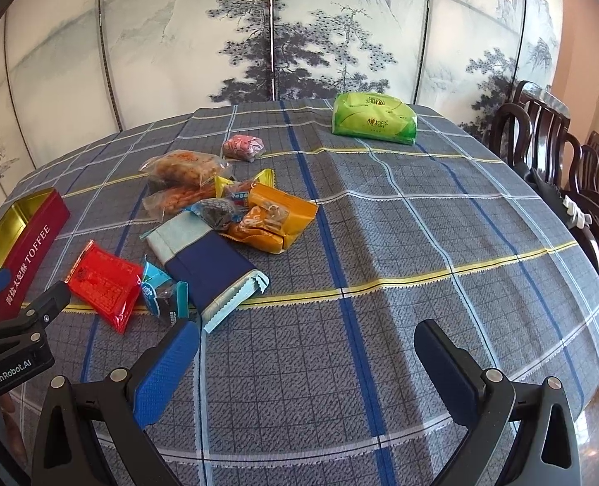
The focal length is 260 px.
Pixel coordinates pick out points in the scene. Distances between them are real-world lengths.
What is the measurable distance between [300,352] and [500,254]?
0.747 ft

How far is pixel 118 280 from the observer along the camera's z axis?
0.174m

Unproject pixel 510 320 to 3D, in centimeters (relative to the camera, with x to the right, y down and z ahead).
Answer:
(18.3, 6.7, 15.7)

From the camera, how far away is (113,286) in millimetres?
170

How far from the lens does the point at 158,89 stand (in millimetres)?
553

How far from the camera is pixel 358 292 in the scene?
184 mm

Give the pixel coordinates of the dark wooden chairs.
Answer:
[553,164]

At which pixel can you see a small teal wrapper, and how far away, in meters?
(160, 292), 0.149 meters

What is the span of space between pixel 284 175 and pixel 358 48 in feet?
1.958

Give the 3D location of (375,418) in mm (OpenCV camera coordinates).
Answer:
(45, 106, 122)

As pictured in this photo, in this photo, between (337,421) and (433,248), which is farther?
(433,248)

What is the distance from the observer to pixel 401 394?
130 mm

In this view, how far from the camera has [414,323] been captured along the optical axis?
0.165m

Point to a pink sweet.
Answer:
(244, 146)

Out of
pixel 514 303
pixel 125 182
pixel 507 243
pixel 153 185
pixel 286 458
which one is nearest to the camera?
pixel 286 458

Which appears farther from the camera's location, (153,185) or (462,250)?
(153,185)

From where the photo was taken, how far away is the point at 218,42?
0.496m

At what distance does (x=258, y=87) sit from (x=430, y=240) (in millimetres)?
636

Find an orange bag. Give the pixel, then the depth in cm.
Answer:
(280, 220), 18.8 cm

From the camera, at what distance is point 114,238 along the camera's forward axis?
0.226 meters

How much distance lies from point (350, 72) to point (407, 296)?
0.718 m

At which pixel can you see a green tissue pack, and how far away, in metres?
[373,118], 0.345 metres
